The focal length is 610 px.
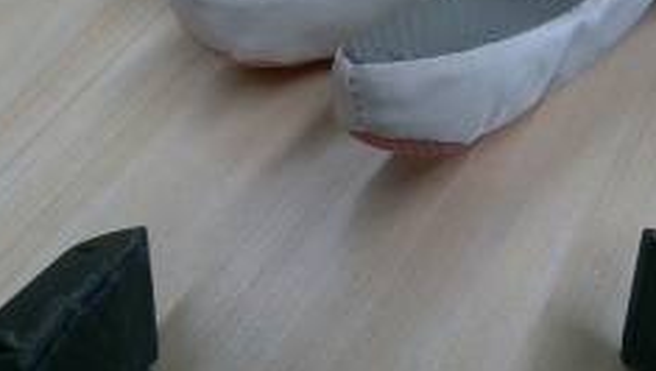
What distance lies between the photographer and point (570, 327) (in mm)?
106

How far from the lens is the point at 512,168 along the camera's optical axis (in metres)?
0.123

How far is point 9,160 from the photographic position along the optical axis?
0.410 ft

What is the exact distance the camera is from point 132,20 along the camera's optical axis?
5.72 inches

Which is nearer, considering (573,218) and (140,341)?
(140,341)

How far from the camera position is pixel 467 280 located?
110 millimetres

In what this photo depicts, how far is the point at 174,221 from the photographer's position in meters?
0.117

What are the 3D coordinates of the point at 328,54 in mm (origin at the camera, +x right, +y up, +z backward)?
(0, 26, -125)

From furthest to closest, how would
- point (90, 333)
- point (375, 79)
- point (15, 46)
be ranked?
point (15, 46) → point (375, 79) → point (90, 333)

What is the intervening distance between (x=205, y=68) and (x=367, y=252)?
0.057 meters

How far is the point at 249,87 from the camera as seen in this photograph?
0.135 m

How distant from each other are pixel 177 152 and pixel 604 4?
86 millimetres

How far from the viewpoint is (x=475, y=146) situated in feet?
0.414

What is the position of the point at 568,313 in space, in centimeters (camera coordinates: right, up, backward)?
(4.3, -2.3, -10.7)

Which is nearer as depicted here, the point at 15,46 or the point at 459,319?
the point at 459,319

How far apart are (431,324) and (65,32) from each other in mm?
106

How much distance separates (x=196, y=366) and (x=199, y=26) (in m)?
0.061

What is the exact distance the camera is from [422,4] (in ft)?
0.346

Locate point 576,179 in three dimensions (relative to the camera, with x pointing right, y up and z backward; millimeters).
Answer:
(50, 1, -122)

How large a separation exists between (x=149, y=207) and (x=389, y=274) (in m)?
0.048

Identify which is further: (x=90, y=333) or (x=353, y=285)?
(x=353, y=285)

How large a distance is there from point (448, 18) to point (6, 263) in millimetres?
91

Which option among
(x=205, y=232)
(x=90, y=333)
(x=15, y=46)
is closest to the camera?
(x=90, y=333)
